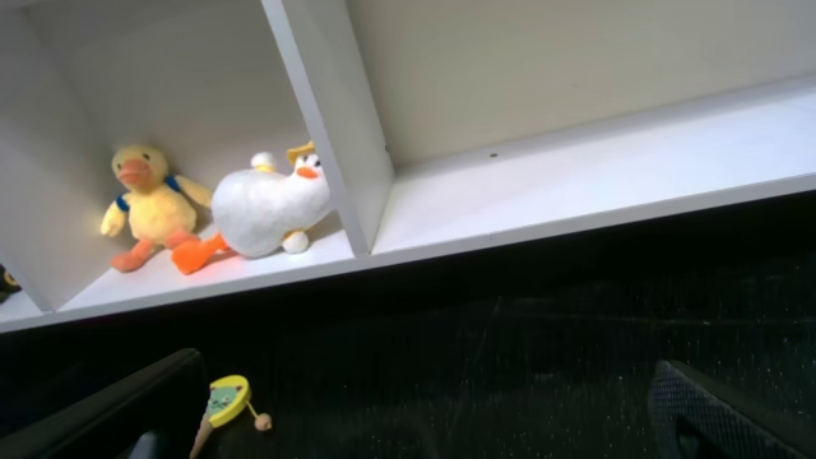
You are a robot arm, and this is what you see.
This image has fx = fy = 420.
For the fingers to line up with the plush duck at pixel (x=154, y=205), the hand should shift twenty-seven centimetres to the left.
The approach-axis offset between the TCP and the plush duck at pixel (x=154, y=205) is thirty-two centimetres.
